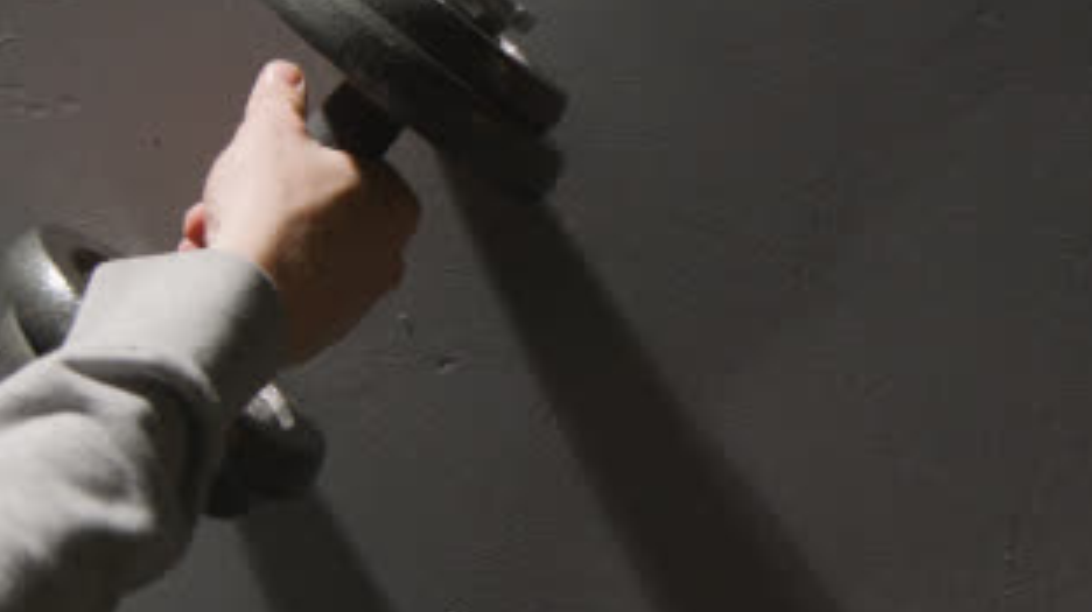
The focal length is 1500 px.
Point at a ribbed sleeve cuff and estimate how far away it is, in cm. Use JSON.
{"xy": [190, 316], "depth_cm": 61.1}
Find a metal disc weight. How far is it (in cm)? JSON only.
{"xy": [397, 68], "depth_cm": 66.7}
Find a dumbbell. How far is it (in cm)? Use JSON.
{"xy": [383, 89], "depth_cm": 67.3}
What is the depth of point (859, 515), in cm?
85.1
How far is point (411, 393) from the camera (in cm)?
84.4
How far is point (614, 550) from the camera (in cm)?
85.4
